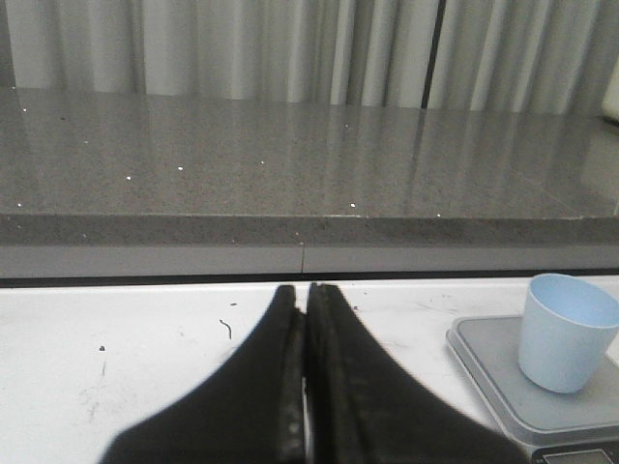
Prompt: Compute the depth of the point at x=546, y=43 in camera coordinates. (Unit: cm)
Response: 122.6

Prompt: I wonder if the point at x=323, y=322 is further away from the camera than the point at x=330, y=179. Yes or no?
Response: No

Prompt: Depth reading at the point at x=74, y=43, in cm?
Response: 107.2

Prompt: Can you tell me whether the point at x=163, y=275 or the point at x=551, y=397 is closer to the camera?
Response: point at x=551, y=397

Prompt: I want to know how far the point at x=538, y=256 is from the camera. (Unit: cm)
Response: 66.0

